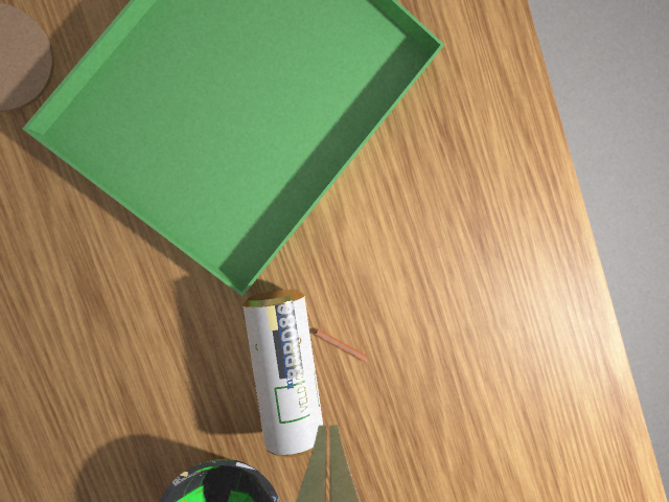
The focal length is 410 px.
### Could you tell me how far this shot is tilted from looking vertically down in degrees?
Roughly 7°

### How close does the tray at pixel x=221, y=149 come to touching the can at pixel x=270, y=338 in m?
Roughly 0.004 m

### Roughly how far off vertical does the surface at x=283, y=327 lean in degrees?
Roughly 77°

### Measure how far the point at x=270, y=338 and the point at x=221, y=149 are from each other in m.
Roughly 0.174 m

